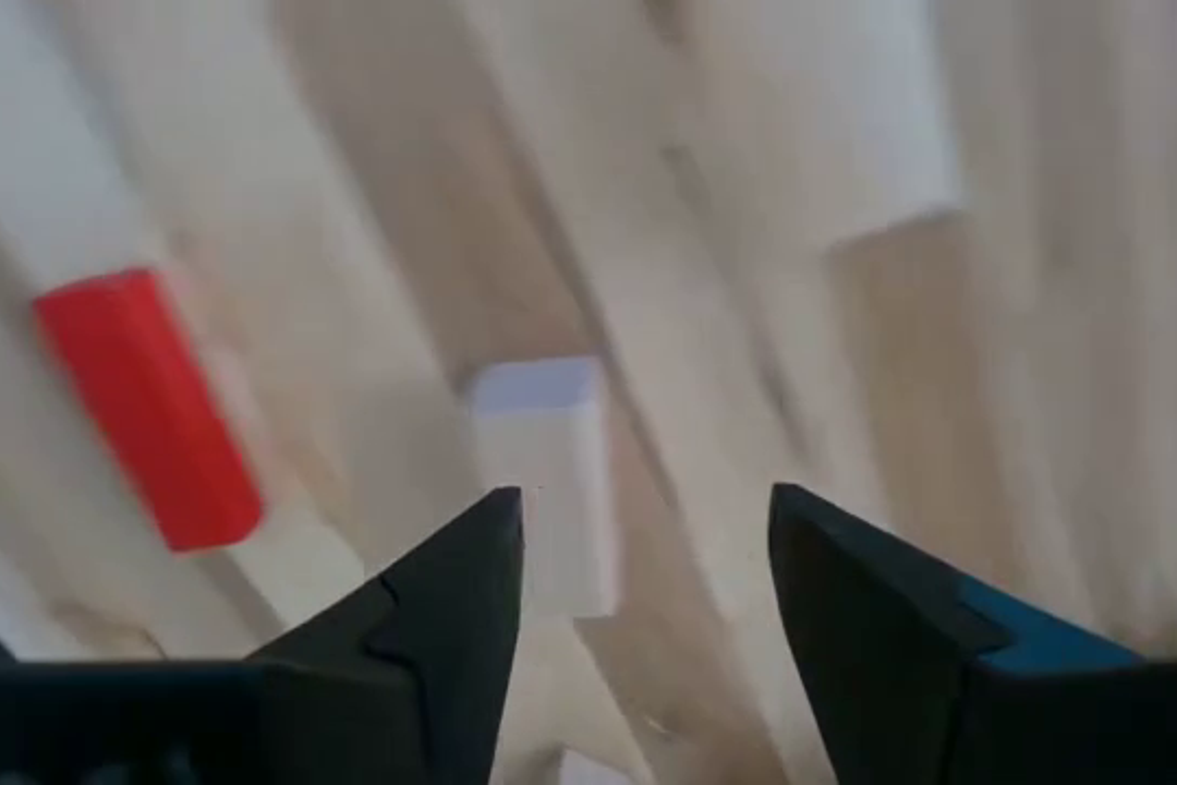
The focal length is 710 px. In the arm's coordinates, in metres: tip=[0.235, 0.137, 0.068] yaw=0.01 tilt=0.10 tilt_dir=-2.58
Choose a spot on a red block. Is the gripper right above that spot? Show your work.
Red block: pixel (110, 328)
Going straight down, the gripper lands at: (658, 342)
Offset right in the picture ≈ -0.133 m
Offset up in the picture ≈ 0.007 m
Picture right, in the arm's axes = (cos(yaw), sin(yaw)) = (cos(0.01), sin(0.01)) = (1.000, 0.010)
Picture up, in the arm's axes = (-sin(yaw), cos(yaw)) = (-0.010, 1.000)
Move = offset right × picture right + offset up × picture up = -0.133 × (1.000, 0.010) + 0.007 × (-0.010, 1.000) = (-0.133, 0.006) m
Goal = tip + move = (0.235, 0.137) + (-0.133, 0.006) = (0.102, 0.143) m
Length of the move = √((-0.133)² + 0.006²) = 0.133 m
Lined up (within 0.02 m)? 0.133 ≥ 0.02, so no
